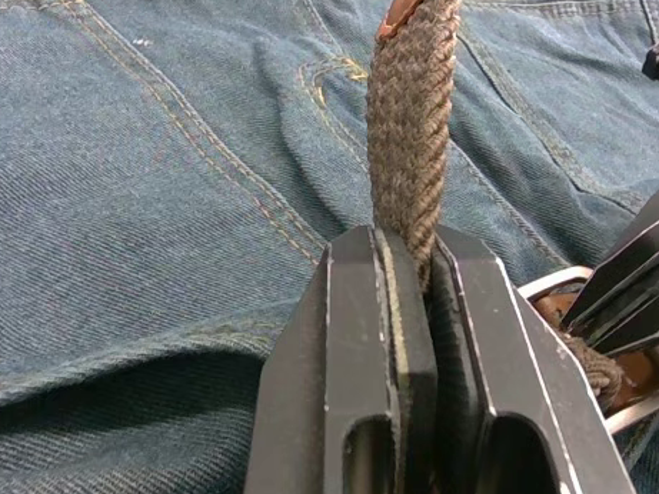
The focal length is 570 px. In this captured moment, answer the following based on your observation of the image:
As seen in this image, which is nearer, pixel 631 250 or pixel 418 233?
pixel 418 233

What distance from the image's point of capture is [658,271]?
0.444 feet

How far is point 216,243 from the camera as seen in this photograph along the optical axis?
16.7 centimetres

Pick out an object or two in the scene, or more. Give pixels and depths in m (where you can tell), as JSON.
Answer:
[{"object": "braided belt", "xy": [413, 127], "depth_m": 0.082}, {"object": "buckle", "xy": [623, 384]}]

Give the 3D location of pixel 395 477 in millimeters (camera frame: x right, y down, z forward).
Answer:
(7, 25, 60)

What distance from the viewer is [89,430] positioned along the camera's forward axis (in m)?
0.112

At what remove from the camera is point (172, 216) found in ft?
0.561

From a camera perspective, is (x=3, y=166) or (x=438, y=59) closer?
(x=438, y=59)

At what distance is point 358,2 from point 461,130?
0.093m

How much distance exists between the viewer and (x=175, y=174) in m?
0.183

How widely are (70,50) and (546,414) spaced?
0.218 metres

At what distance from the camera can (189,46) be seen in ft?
0.757

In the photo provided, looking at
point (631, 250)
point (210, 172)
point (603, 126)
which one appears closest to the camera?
point (631, 250)

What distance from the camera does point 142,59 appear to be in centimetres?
21.6

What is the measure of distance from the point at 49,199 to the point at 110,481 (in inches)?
3.74

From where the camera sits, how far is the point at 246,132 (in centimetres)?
20.7

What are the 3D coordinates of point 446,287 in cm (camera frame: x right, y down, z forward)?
(1.5, 0.5, 7.0)
